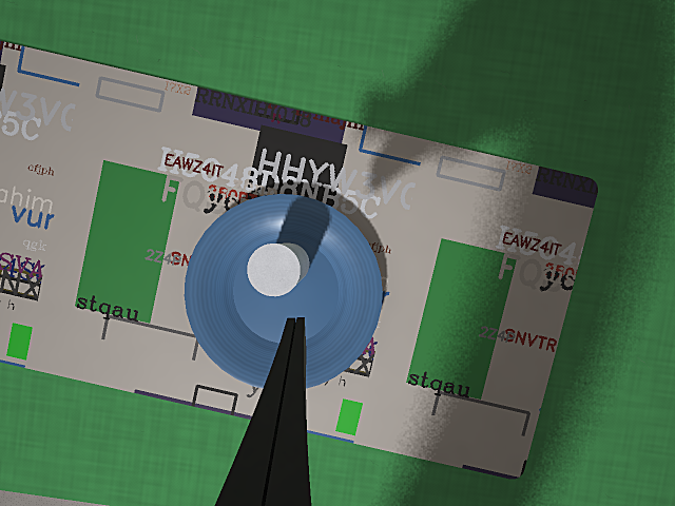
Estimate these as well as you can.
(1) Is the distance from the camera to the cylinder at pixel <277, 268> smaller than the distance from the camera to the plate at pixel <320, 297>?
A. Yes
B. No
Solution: A. Yes
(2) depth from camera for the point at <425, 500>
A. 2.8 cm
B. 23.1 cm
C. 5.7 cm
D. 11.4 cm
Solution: B. 23.1 cm
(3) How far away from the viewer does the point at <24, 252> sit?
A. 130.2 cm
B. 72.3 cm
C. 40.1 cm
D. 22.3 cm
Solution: D. 22.3 cm
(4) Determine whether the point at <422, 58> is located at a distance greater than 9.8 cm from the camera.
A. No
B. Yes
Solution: B. Yes
